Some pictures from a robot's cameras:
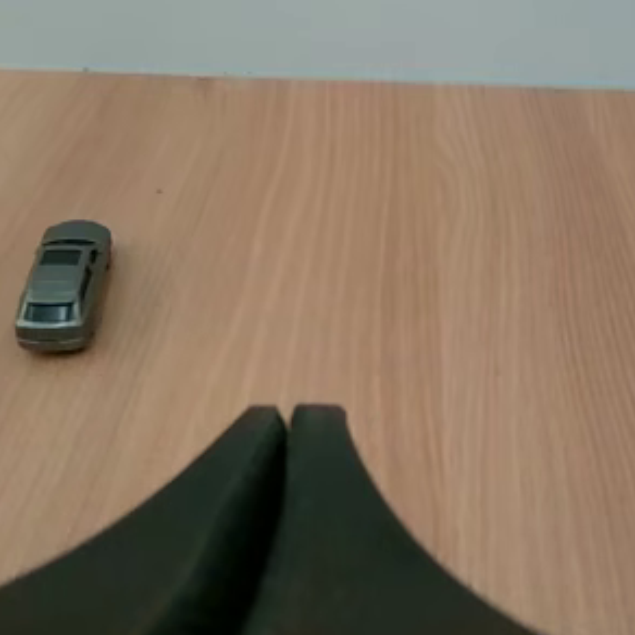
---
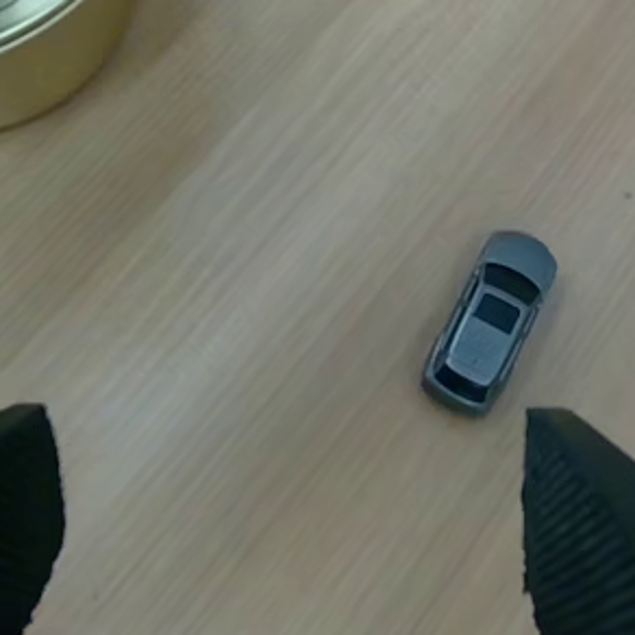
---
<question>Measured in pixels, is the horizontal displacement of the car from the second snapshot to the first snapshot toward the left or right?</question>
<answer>Left.</answer>
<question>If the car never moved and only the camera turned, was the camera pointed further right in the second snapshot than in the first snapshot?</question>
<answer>No.</answer>
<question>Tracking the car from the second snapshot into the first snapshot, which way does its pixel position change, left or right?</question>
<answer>Left.</answer>
